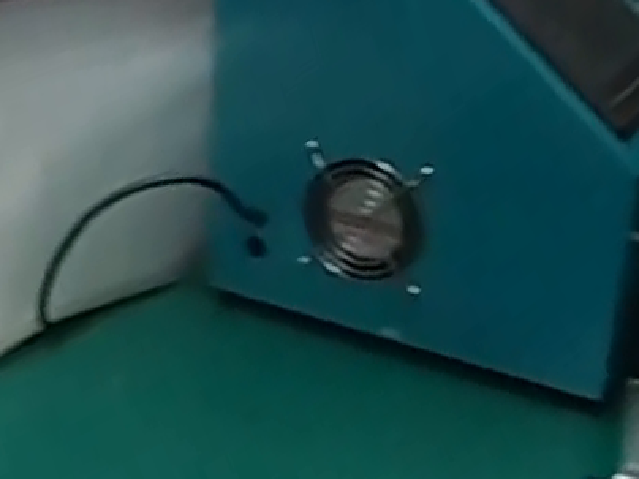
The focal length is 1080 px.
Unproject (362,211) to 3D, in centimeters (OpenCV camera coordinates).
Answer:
(2.8, -1.8, 69.8)

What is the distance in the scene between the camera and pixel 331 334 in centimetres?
74.9

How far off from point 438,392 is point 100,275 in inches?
9.26

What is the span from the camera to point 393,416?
2.302 ft

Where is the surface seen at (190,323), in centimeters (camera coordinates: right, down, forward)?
(-8.9, 5.8, 75.5)

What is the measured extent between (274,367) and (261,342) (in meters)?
0.02

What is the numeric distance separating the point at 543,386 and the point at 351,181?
17.9cm

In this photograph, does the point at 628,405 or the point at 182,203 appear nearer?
the point at 628,405

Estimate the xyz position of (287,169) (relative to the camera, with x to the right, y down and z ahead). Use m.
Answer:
(-0.021, -0.046, 0.715)

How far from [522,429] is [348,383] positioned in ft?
0.40

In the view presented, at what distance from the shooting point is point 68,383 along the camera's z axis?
70.1 cm

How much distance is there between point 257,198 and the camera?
0.73 meters

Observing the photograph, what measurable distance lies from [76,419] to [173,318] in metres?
0.10

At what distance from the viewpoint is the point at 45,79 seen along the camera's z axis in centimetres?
64.4

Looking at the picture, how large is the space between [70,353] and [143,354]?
0.05m

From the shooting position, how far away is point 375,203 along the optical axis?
69.2 centimetres

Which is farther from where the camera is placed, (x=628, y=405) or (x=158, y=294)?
(x=158, y=294)

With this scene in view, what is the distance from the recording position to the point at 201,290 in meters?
0.77

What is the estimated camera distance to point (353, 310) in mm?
730

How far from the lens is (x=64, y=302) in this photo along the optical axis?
2.339ft

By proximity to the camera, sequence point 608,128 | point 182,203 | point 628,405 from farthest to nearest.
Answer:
1. point 182,203
2. point 628,405
3. point 608,128

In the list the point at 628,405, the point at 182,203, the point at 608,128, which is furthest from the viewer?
the point at 182,203

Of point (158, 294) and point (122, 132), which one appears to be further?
point (158, 294)
